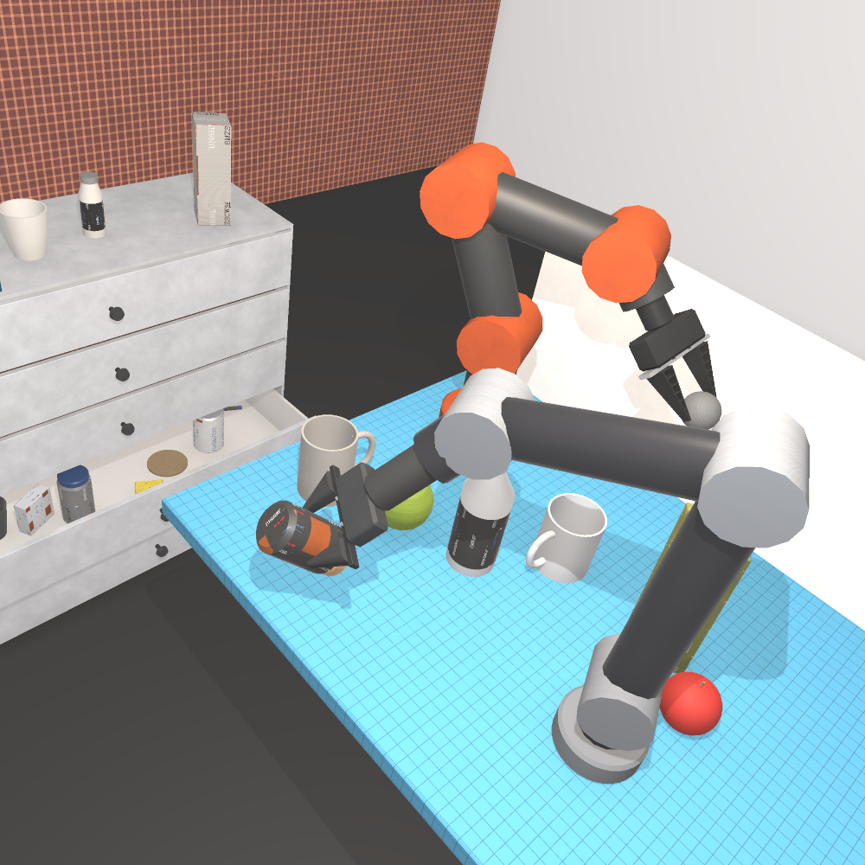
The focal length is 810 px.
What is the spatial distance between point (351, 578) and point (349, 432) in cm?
20.7

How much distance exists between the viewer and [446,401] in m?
1.313

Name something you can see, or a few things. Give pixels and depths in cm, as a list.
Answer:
- mug (565, 547): 105.7 cm
- jar (297, 535): 86.2 cm

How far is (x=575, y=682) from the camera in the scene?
97.7 cm

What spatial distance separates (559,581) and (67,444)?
1095mm

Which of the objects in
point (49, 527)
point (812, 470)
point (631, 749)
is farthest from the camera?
point (49, 527)

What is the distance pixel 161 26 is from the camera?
9.032 ft

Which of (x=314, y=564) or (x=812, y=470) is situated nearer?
(x=314, y=564)

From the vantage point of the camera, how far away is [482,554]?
3.454 feet

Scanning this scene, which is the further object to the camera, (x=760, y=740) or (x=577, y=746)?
(x=760, y=740)

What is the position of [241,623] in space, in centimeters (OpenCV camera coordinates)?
(-43.0, 43.0, 183.3)

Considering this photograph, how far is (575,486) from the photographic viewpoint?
1256mm

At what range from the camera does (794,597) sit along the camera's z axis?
114.8cm

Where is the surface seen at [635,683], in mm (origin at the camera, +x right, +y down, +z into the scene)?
(200, 248, 802)

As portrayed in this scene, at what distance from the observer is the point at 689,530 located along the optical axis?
69.4 cm

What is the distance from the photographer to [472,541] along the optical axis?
1040 mm

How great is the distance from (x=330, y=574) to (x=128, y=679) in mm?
975

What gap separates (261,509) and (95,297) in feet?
2.220
